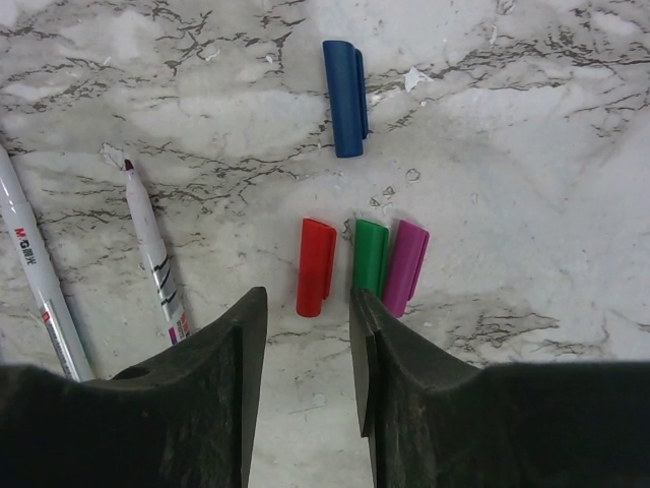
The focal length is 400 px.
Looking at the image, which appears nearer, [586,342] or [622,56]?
[622,56]

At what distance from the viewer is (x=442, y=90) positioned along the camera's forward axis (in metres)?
0.157

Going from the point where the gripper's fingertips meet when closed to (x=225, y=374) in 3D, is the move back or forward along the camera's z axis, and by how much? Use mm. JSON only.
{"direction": "back", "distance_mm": 64}

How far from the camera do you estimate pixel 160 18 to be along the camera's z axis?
0.146 metres

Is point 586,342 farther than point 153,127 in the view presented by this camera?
Yes

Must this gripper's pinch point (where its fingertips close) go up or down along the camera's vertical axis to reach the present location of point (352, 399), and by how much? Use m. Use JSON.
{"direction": "down", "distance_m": 0.056}

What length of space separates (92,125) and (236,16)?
0.229 ft

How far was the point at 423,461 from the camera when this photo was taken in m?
0.058

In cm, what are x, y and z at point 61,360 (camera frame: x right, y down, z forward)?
(-11.6, 5.0, 17.3)

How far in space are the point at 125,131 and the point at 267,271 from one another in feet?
0.261

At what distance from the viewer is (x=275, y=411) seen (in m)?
0.194

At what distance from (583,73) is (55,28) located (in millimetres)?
203

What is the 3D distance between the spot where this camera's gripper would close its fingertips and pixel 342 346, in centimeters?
4.8

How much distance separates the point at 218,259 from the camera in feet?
0.564

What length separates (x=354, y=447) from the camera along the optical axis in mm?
201

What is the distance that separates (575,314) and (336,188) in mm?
127

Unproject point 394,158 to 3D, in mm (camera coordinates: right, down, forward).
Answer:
(28, -36, 163)

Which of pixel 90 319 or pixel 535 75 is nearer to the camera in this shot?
pixel 535 75

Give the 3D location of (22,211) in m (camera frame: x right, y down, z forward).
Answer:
(-0.120, -0.013, 0.156)

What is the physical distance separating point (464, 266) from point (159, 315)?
0.449 feet

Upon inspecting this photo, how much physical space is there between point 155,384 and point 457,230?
141 millimetres

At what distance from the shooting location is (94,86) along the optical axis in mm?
151

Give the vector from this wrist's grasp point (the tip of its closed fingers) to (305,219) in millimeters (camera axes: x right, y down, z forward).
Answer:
(-2, -29, 16)

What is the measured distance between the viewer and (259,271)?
174 millimetres

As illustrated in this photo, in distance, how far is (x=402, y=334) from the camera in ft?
0.315
